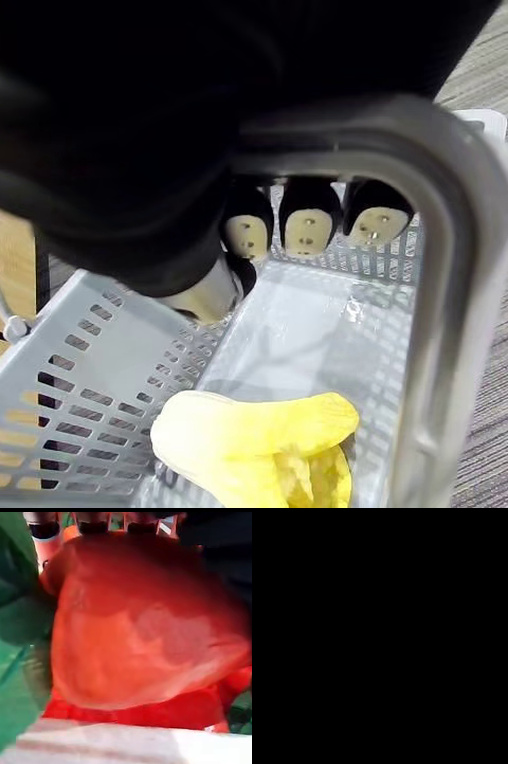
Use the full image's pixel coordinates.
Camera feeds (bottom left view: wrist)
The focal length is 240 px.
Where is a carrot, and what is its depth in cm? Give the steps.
Position in the image: (141, 634)
Opposite edges: (53, 627), (243, 608)
Size in the image = √((243 − 53)² + (627 − 608)²) = 191 px
True size ≈ 6.1 cm
Distance = focal length × true size / size in the image = 240 × 6.1 / 191 = 7.7 cm
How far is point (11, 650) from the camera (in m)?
0.07
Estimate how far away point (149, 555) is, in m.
0.08
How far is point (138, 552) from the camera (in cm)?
8.1
